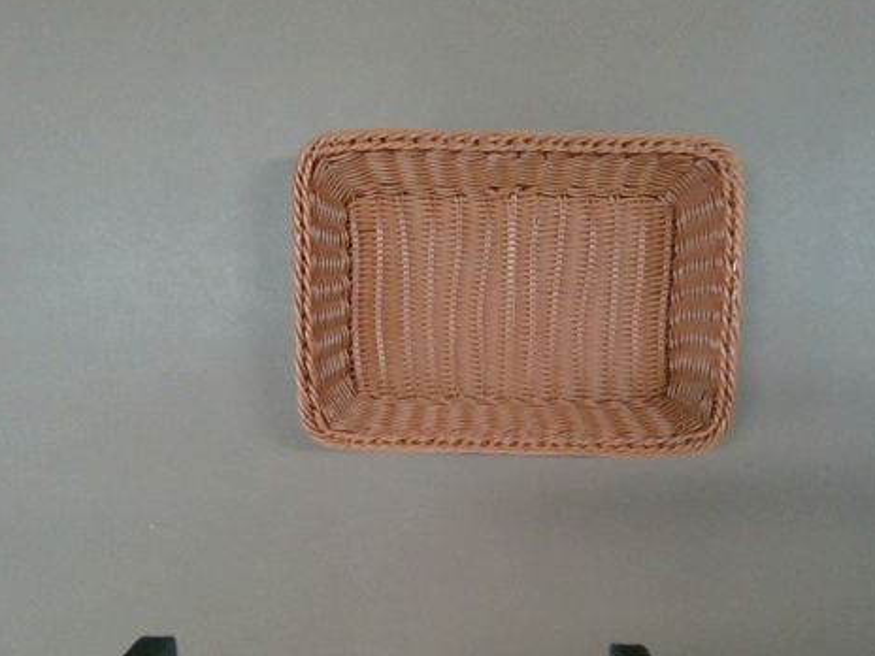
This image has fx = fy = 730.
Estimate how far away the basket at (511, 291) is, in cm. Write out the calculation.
Real size ≈ 34.2 cm
Opposite edges: (297, 289), (738, 296)
Apparent size = √((738 − 297)² + (296 − 289)²) = 441 px
Distance from the camera = focal length × real size / apparent size = 730 × 34.2 / 441 = 56.6 cm
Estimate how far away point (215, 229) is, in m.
0.625
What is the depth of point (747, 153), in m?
0.615
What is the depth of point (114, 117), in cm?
61.4
